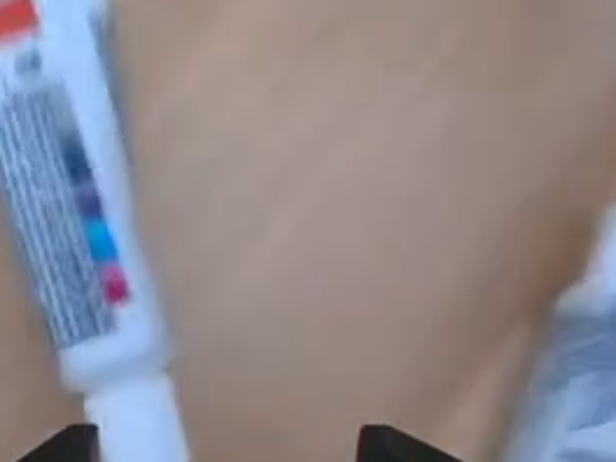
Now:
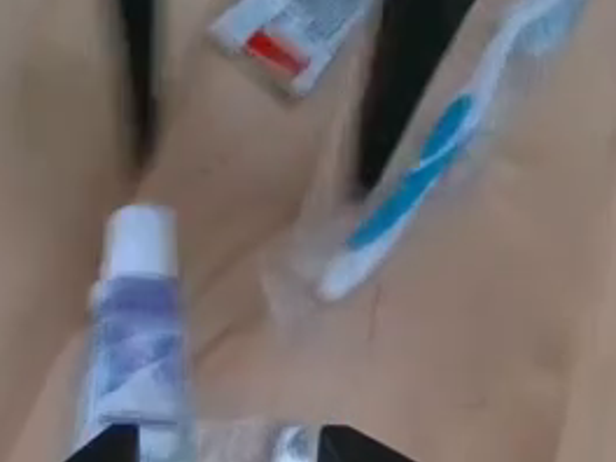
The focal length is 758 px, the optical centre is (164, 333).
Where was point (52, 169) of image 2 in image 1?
[542, 112]
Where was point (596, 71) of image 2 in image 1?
out of view
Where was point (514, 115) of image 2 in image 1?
out of view
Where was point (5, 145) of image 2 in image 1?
[496, 68]
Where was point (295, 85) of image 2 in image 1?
out of view
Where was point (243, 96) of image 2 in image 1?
out of view
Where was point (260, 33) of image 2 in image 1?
out of view
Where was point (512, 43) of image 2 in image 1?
out of view
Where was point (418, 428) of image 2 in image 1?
out of view
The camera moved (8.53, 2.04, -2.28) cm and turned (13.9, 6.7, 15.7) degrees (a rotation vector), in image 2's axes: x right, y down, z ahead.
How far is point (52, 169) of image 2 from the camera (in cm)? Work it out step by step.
In image 1: (542, 112)
Lens distortion: small
Corrected for the turn = (542, 112) rotated by (-13.9, -6.7, -15.7) degrees = (380, 232)
Shift in x = 380 - 52 = 328 px
Pixels from centre = 380 - 164 = 216 px
Depth = (focal length * move right - pixels from centre * move ahead) / shift = (758 * 8.53 - 216 * (-2.28)) / 328 = (6465.74 - (-492.48)) / 328 = 6958.22 / 328 = 21.2 cm
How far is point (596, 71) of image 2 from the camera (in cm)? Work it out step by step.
In image 1: out of view, so can't triangulate
Depth by eye ≈ 26.9 cm
